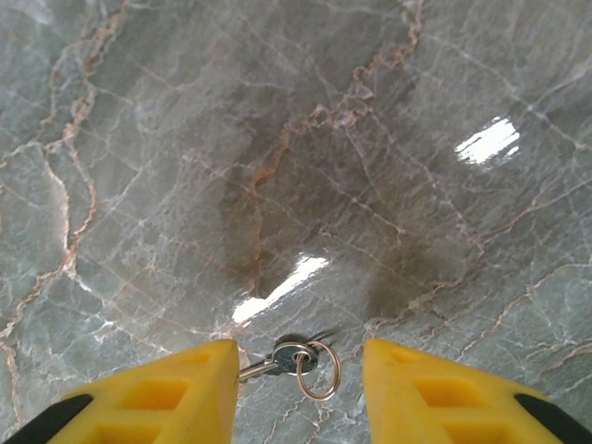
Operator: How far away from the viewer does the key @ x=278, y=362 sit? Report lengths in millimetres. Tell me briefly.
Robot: From the lens, the key @ x=278, y=362 is about 112 millimetres away.
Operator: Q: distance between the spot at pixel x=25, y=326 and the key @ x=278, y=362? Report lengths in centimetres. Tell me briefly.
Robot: The estimated distance from the key @ x=278, y=362 to the spot at pixel x=25, y=326 is 8.8 centimetres.
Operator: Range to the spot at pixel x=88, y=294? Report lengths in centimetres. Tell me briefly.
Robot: Seen from the camera, the spot at pixel x=88, y=294 lies at a depth of 11.2 centimetres.
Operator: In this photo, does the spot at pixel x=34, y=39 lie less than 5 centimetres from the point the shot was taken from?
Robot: no
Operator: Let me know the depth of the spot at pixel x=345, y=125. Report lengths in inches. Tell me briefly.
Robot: Along the camera's viewing axis, the spot at pixel x=345, y=125 is 3.2 inches out.
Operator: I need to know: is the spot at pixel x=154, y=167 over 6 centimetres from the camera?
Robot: yes
